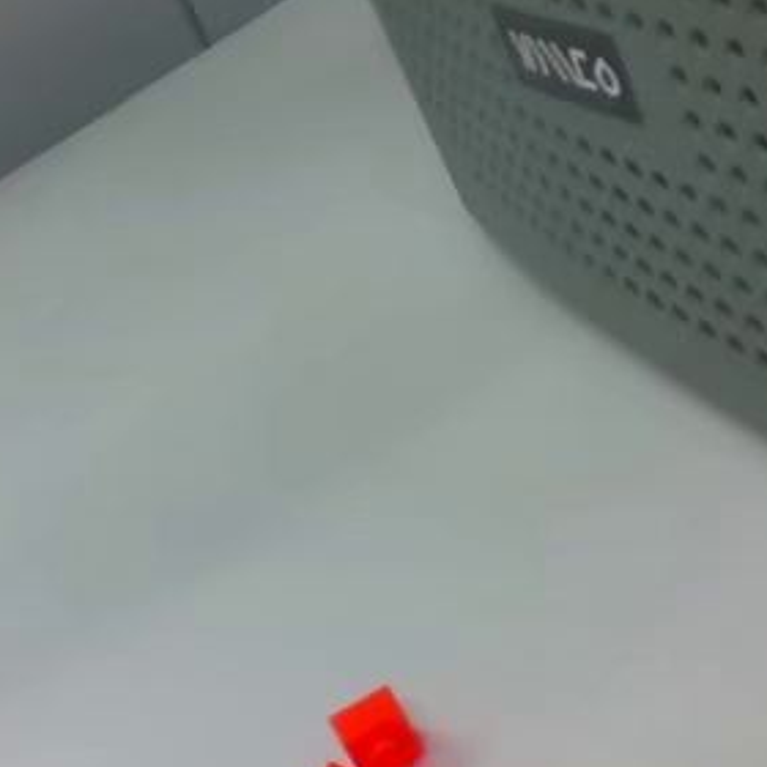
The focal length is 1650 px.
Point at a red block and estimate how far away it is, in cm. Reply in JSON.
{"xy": [373, 730], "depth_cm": 36.6}
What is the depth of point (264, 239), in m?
0.596
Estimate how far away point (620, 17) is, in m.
0.333
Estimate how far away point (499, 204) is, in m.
0.474
